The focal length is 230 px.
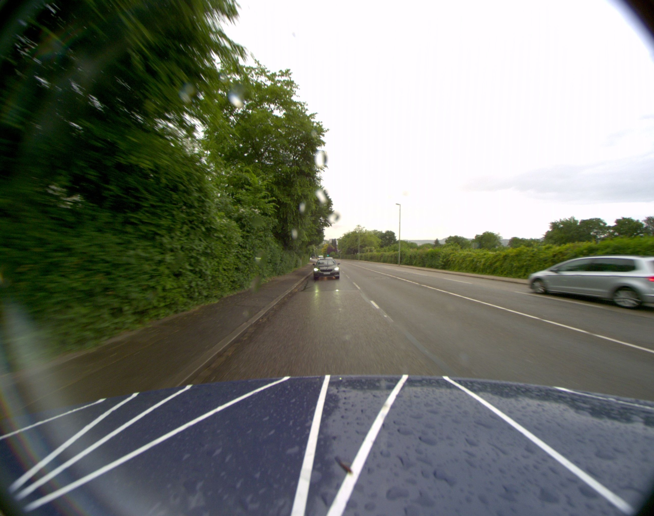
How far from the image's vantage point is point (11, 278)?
2.61 meters

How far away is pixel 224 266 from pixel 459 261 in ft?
76.1

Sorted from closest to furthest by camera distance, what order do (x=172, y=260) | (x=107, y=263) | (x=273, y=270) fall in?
1. (x=107, y=263)
2. (x=172, y=260)
3. (x=273, y=270)

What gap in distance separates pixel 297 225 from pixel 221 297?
10.6m

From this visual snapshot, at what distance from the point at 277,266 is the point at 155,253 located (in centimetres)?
1175

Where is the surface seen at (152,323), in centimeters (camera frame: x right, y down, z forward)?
(-389, 139, 510)

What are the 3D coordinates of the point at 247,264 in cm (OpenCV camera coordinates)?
(-347, 16, 982)

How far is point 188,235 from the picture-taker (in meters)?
5.61

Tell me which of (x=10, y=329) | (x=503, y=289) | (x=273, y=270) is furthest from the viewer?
(x=273, y=270)

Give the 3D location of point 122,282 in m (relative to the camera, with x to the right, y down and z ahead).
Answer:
(-3.51, 0.37, 3.92)

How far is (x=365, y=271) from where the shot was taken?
2502 centimetres

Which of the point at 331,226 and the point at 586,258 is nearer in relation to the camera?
the point at 586,258

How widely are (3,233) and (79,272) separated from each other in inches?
31.7

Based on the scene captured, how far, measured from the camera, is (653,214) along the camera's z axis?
54.3m

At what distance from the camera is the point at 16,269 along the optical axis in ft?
8.67

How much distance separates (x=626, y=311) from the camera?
22.8 ft

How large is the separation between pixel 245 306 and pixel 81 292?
4.14 metres

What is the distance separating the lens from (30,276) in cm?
275

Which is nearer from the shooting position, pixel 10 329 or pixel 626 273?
pixel 10 329

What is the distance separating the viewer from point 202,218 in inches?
230

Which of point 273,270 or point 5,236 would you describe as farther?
point 273,270

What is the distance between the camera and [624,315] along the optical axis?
6.45 metres

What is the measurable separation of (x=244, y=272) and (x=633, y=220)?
9364cm
